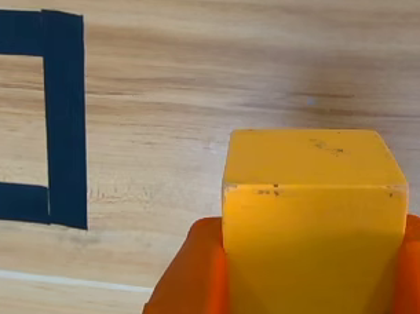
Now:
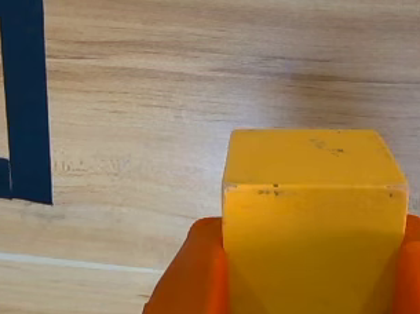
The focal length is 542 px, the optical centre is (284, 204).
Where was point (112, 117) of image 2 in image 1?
[145, 148]
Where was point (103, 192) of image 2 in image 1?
[136, 218]
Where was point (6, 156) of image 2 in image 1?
[45, 184]
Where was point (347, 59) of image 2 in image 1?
[366, 96]
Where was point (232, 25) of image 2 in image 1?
[258, 64]
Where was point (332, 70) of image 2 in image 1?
[352, 106]
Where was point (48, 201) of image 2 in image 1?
[84, 226]
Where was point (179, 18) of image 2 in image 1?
[210, 58]
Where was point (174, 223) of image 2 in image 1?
hidden
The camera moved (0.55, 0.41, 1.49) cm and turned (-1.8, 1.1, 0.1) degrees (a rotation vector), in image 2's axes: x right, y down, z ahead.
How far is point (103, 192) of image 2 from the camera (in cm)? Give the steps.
Match in image 1: (136, 218)
Lens distortion: small
Corrected for the turn = (136, 218) rotated by (1.8, -1.1, -0.1) degrees = (125, 201)
Shift in x = 125 − 103 = 22 px
Pixels from centre = 125 − 284 = -159 px
Depth = (focal length × move right − pixels from centre × move ahead) / shift = (542 × 0.55 − (-159) × 1.49) / 22 = (298.1 − (-236.91)) / 22 = 535.01 / 22 = 24.3 cm
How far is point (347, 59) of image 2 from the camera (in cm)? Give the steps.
Match in image 1: (366, 96)
Lens distortion: small
Corrected for the turn = (366, 96) rotated by (1.8, -1.1, -0.1) degrees = (356, 78)
Shift in y = 78 − 59 = 19 px
Pixels from centre = 78 − 204 = -126 px
Depth = (focal length × move down − pixels from centre × move ahead) / shift = (542 × 0.41 − (-126) × 1.49) / 19 = (222.22 − (-187.74)) / 19 = 409.96 / 19 = 21.6 cm
